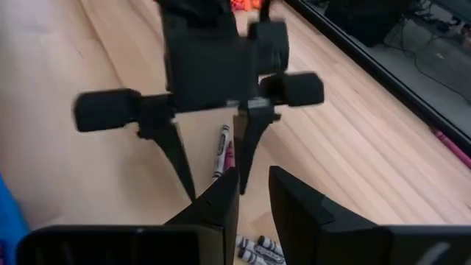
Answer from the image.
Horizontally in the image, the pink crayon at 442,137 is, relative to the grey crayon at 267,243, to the right.
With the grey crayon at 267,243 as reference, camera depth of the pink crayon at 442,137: farther.
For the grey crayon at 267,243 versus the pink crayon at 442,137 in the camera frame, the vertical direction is down.
